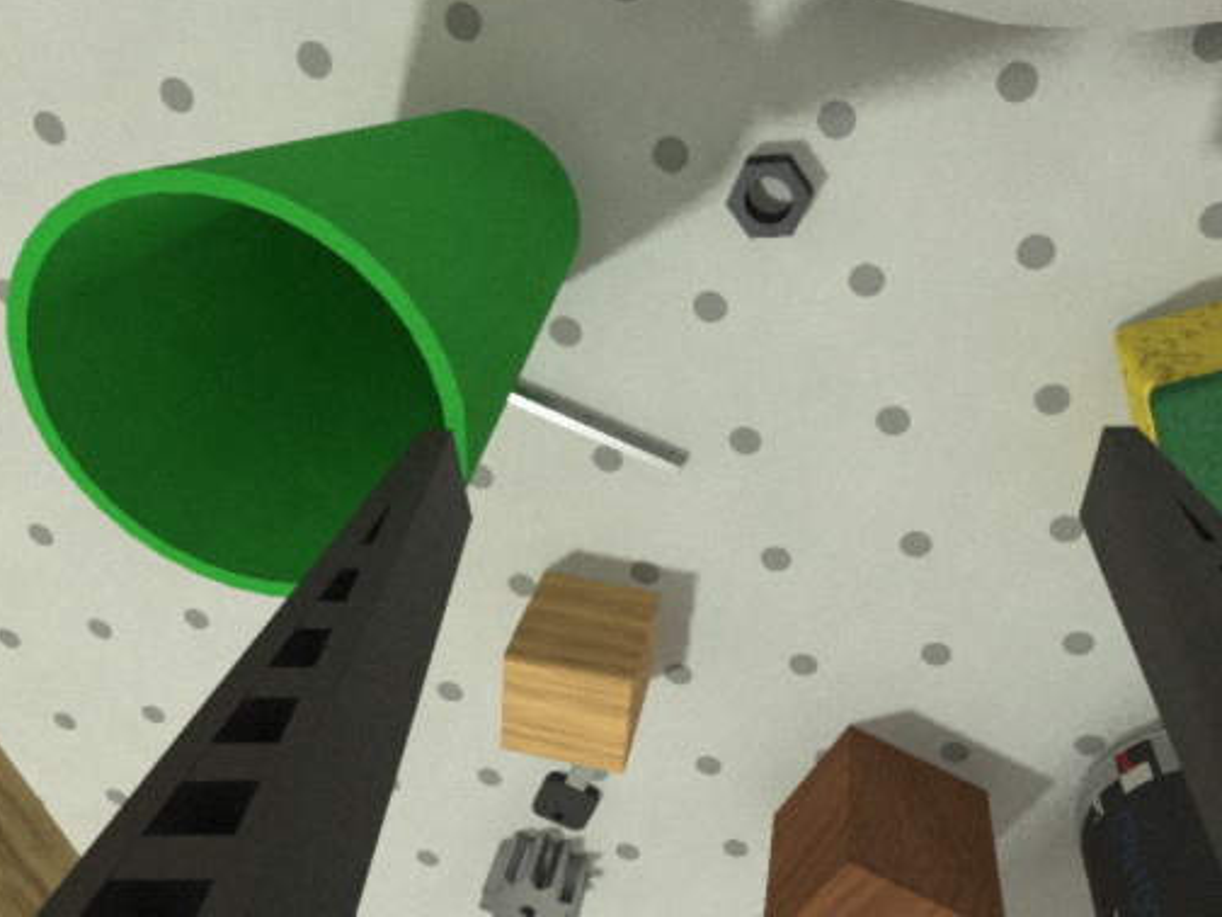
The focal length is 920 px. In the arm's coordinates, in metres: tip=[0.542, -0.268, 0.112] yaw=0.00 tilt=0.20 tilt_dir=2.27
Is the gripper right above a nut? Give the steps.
Nut: at (757, 217)
Going straight down, the gripper lands at: (811, 244)
Error right in the image ≈ -0.012 m
Error up in the image ≈ 0.008 m
Image right, in the arm's axes = (cos(yaw), sin(yaw)) = (cos(0.00), sin(0.00)) = (1.000, 0.000)
Image up, in the arm's axes = (-sin(yaw), cos(yaw)) = (0.000, 1.000)
Move = error right × image right + error up × image up = -0.012 × (1.000, 0.000) + 0.008 × (0.000, 1.000) = (-0.012, 0.008) m
Target = tip + move = (0.542, -0.268) + (-0.012, 0.008) = (0.530, -0.260) m
Length of the move = √((-0.012)² + 0.008²) = 0.014 m
Lined up (within 0.02 m)? 0.014 < 0.02, so yes
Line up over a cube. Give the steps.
Cube: at (578, 673)
Going straight down, the gripper lands at: (811, 244)
Error right in the image ≈ -0.052 m
Error up in the image ≈ -0.101 m
Image right, in the arm's axes = (cos(yaw), sin(yaw)) = (cos(0.00), sin(0.00)) = (1.000, 0.000)
Image up, in the arm's axes = (-sin(yaw), cos(yaw)) = (0.000, 1.000)
Move = error right × image right + error up × image up = -0.052 × (1.000, 0.000) + (-0.101) × (0.000, 1.000) = (-0.052, -0.101) m
Target = tip + move = (0.542, -0.268) + (-0.052, -0.101) = (0.490, -0.369) m
Length of the move = √((-0.052)² + (-0.101)²) = 0.114 m
Lined up before moving (within 0.02 m)? 0.114 ≥ 0.02, so no
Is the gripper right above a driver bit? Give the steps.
Driver bit: at (597, 430)
Going straight down, the gripper lands at: (811, 244)
Error right in the image ≈ -0.051 m
Error up in the image ≈ -0.049 m
Image right, in the arm's axes = (cos(yaw), sin(yaw)) = (cos(0.00), sin(0.00)) = (1.000, 0.000)
Image up, in the arm's axes = (-sin(yaw), cos(yaw)) = (0.000, 1.000)
Move = error right × image right + error up × image up = -0.051 × (1.000, 0.000) + (-0.049) × (0.000, 1.000) = (-0.051, -0.049) m
Target = tip + move = (0.542, -0.268) + (-0.051, -0.049) = (0.491, -0.317) m
Length of the move = √((-0.051)² + (-0.049)²) = 0.071 m
Lined up (within 0.02 m)? 0.071 ≥ 0.02, so no
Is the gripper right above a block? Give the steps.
Block: at (881, 840)
Going straight down, the gripper lands at: (811, 244)
Error right in the image ≈ 0.024 m
Error up in the image ≈ -0.149 m
Image right, in the arm's axes = (cos(yaw), sin(yaw)) = (cos(0.00), sin(0.00)) = (1.000, 0.000)
Image up, in the arm's axes = (-sin(yaw), cos(yaw)) = (0.000, 1.000)
Move = error right × image right + error up × image up = 0.024 × (1.000, 0.000) + (-0.149) × (0.000, 1.000) = (0.024, -0.149) m
Target = tip + move = (0.542, -0.268) + (0.024, -0.149) = (0.566, -0.417) m
Length of the move = √(0.024² + (-0.149)²) = 0.151 m
Lined up (within 0.02 m)? 0.151 ≥ 0.02, so no
